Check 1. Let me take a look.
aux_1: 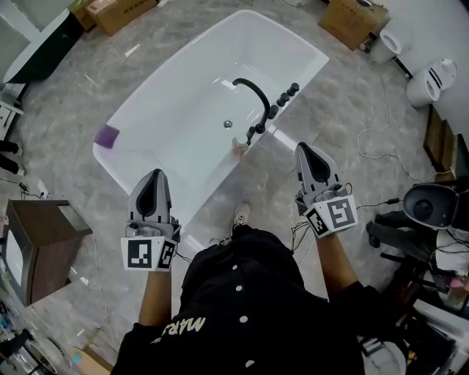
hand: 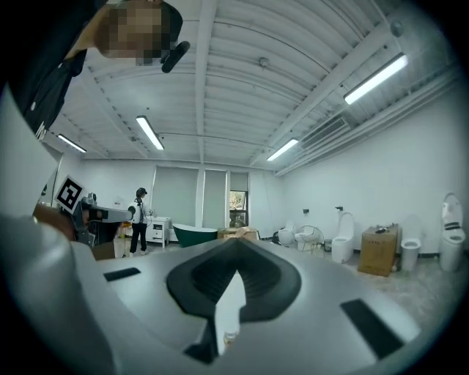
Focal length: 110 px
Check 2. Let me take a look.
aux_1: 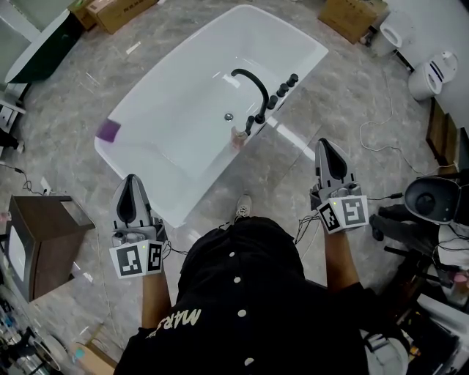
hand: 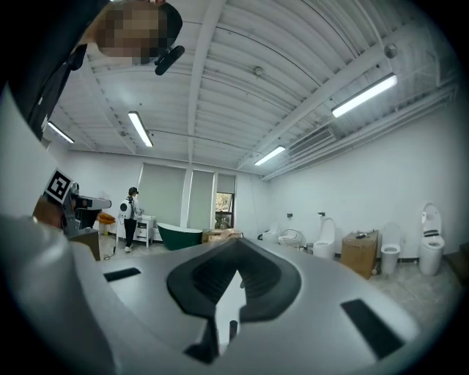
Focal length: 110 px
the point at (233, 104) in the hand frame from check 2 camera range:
1.68 m
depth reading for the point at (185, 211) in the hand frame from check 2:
3.41 m
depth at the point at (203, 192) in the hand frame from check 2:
3.83 m
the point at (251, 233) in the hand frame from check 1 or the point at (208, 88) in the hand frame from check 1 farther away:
the point at (251, 233) in the hand frame from check 1
